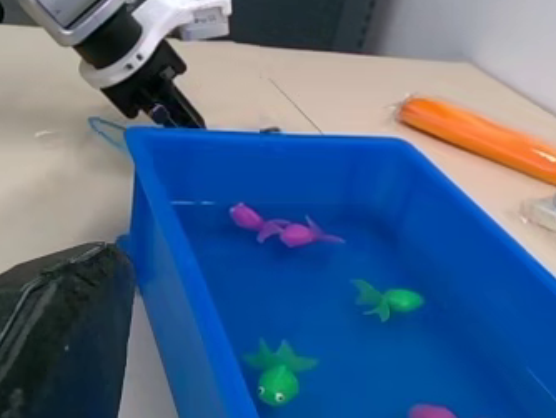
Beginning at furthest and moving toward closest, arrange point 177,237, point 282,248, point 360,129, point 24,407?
1. point 360,129
2. point 282,248
3. point 177,237
4. point 24,407

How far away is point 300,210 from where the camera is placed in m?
0.416

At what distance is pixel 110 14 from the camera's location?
43.2 centimetres

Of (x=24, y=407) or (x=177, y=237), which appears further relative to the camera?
(x=177, y=237)

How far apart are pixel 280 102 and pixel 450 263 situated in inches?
12.98

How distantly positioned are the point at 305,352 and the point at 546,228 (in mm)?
309

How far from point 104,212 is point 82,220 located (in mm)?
18

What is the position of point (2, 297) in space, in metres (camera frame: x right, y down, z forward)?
(-0.030, 0.010, 0.072)

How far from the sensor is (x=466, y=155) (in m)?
0.650

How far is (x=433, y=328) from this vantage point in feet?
1.198

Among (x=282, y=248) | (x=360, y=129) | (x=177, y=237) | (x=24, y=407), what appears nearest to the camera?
(x=24, y=407)

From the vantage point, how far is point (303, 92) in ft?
2.302

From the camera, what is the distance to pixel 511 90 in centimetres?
90.6

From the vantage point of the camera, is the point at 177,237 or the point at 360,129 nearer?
the point at 177,237

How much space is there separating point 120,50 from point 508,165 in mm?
399

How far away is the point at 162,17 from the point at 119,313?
15.71 inches

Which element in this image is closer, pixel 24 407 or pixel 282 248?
pixel 24 407

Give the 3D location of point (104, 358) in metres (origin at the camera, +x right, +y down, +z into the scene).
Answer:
(-0.022, 0.019, 0.085)

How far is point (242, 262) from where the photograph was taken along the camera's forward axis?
381mm

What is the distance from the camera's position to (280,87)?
2.284 ft

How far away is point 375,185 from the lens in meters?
0.429

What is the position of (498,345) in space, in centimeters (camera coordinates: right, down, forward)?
(11.6, 7.2, 33.8)

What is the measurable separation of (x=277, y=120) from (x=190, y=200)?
0.249 metres
